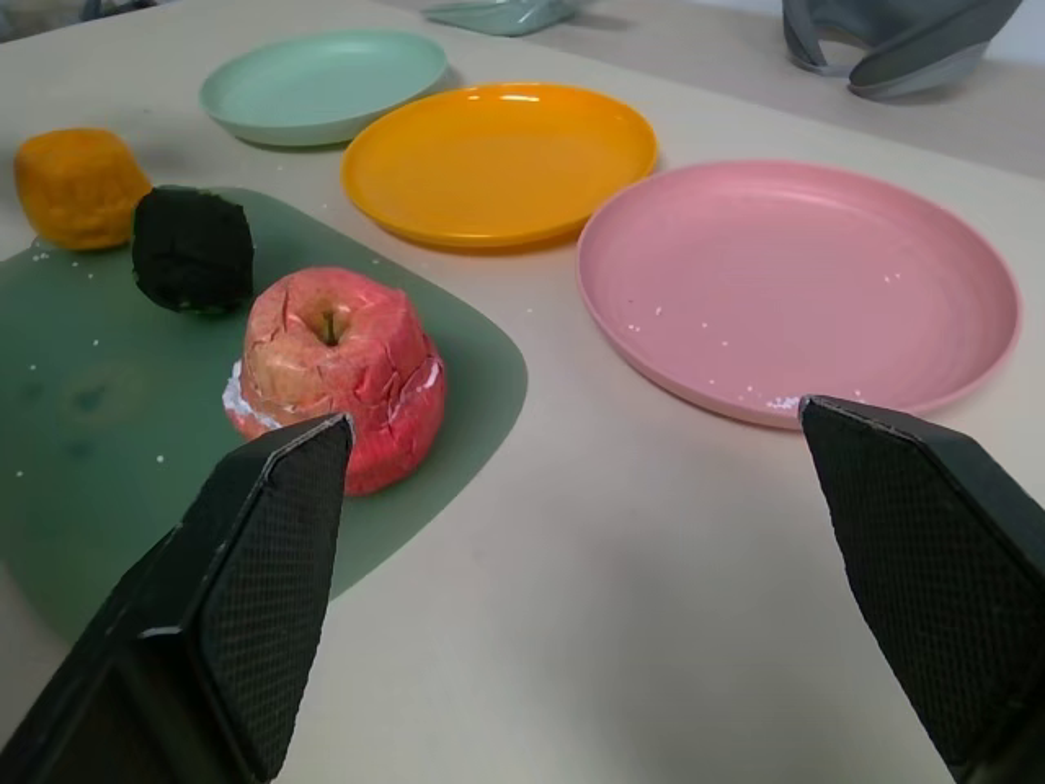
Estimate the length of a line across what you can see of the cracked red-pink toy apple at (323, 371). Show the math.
Actual size ≈ 7.2 cm
Edge pixels: (243, 339), (441, 420)
Apparent size = sqrt((441 - 243)^2 + (420 - 339)^2) = 214 px
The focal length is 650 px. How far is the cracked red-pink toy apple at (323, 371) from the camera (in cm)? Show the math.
Depth = focal length * actual size / apparent size = 650 * 7.2 / 214 = 21.9 cm
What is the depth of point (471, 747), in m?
0.185
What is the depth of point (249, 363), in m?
0.211
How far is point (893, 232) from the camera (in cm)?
33.2
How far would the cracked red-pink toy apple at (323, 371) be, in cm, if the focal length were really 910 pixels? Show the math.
Depth = focal length * actual size / apparent size = 910 * 7.2 / 214 = 30.6 cm
